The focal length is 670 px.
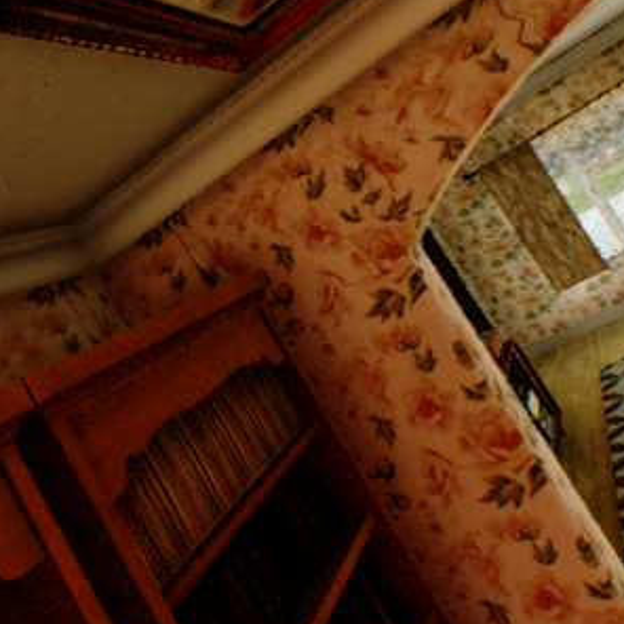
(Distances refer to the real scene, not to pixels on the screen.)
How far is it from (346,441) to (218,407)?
2.18ft

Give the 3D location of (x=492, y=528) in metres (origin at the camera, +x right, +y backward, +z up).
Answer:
(0.67, -2.80, -0.81)

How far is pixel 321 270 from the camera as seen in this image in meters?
2.76

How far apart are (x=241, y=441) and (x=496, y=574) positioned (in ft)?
3.96

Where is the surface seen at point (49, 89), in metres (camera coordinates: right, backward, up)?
(-0.71, -1.69, 0.60)

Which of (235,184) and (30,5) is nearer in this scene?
(30,5)

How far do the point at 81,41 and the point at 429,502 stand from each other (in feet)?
7.22

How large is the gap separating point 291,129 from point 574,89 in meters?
7.12

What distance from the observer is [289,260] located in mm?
2796

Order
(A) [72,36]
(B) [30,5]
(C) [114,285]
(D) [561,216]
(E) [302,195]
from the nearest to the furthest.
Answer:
(B) [30,5] < (A) [72,36] < (E) [302,195] < (C) [114,285] < (D) [561,216]

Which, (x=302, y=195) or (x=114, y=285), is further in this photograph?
(x=114, y=285)

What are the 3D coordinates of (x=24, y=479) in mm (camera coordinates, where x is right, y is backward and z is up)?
(-633, -1448, -360)

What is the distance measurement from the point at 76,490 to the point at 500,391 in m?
1.74

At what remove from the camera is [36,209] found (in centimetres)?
255

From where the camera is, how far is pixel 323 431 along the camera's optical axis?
274cm

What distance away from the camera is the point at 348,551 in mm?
2499

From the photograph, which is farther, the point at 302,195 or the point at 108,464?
the point at 302,195

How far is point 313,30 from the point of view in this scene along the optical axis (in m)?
2.40

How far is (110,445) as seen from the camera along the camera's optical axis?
1734mm

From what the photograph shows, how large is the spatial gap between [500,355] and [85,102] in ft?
16.6

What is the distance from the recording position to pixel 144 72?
1.95 m

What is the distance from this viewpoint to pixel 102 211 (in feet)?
9.53

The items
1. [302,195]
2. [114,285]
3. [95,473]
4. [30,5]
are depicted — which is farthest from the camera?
[114,285]
